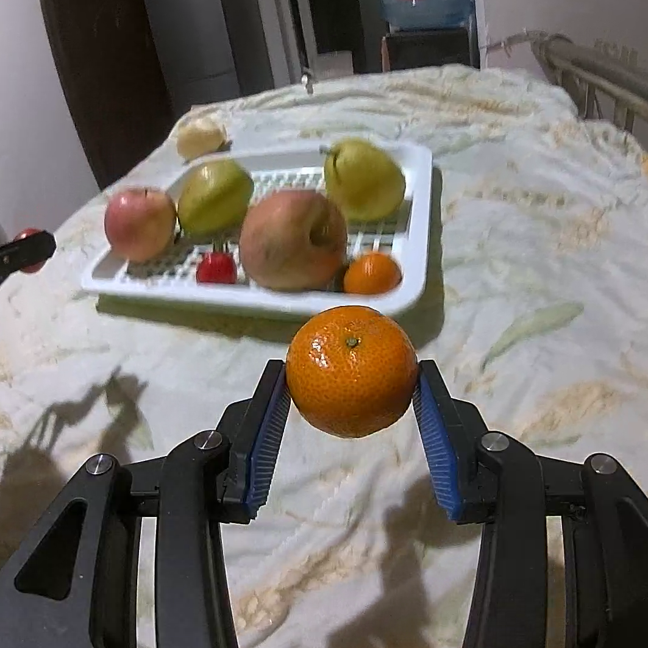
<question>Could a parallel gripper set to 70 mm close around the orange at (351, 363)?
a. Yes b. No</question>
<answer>a</answer>
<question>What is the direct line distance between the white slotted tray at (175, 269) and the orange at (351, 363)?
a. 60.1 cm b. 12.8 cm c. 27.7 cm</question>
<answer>c</answer>
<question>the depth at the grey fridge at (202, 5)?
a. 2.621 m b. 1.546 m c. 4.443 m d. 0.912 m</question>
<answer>b</answer>
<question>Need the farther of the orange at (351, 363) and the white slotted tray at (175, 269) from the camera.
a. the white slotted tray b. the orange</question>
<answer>a</answer>
